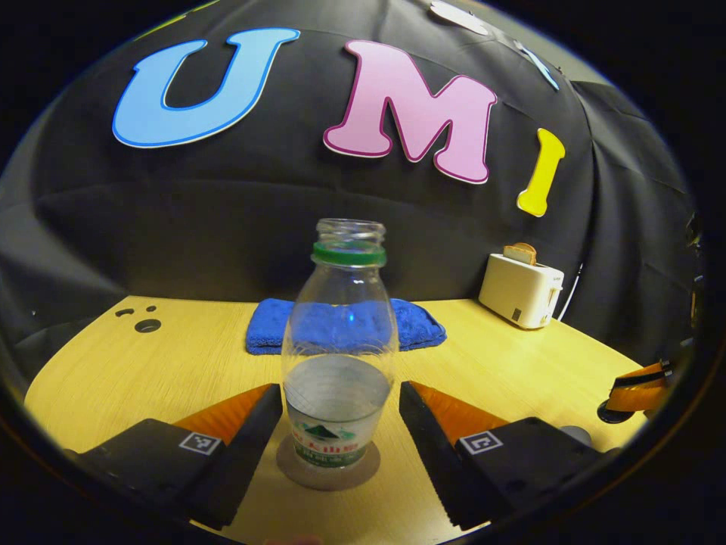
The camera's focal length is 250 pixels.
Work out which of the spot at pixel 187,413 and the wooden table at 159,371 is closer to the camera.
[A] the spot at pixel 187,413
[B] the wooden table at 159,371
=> A
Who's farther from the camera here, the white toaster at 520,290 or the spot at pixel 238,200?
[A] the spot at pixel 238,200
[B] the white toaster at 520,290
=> B
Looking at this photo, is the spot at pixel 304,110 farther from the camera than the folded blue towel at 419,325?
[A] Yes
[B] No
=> B
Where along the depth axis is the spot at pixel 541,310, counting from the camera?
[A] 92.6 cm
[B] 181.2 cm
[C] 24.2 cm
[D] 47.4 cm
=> D
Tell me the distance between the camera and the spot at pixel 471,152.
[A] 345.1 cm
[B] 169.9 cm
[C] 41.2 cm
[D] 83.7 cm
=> C
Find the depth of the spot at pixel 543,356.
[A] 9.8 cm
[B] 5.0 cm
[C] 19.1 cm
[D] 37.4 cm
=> D
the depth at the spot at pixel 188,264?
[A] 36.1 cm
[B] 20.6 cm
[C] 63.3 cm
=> A
